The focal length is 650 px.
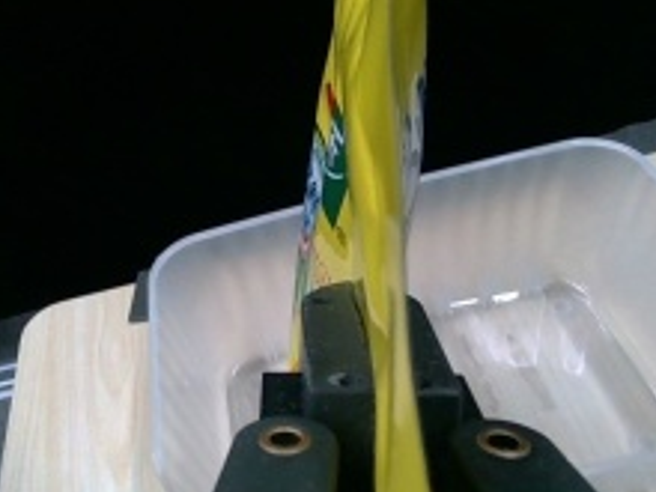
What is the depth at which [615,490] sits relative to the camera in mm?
284

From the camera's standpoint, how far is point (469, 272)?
37.8 centimetres

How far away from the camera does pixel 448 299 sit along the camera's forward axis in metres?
0.38

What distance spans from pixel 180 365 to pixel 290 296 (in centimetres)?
7.7

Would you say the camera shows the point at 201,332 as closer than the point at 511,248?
Yes

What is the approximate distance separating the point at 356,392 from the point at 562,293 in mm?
322

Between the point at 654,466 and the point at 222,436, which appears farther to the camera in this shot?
the point at 222,436

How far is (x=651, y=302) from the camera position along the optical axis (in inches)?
12.72

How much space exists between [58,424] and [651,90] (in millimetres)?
1074

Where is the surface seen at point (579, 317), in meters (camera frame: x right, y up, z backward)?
(0.137, -0.040, -0.360)

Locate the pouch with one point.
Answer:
[371,153]

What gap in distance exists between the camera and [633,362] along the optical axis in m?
0.34

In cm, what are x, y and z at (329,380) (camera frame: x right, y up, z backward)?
(0.0, -1.7, -7.9)

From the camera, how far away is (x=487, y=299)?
37.8 cm

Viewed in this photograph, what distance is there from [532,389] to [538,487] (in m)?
0.29

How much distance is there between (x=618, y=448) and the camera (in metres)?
0.30

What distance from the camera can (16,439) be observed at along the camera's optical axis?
0.35 metres

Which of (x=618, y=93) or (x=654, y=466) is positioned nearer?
(x=654, y=466)
